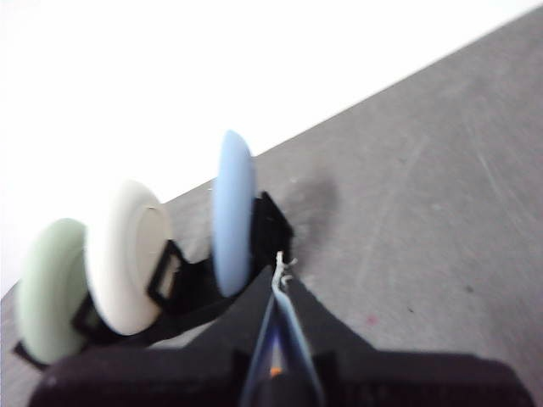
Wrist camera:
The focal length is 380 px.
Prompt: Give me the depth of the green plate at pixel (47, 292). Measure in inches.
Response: 18.1 inches.

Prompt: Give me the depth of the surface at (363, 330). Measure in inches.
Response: 14.1 inches.

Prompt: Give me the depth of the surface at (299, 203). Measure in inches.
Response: 23.4 inches.

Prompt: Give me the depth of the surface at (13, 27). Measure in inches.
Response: 27.5 inches.

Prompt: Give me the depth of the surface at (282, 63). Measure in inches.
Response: 28.9 inches.

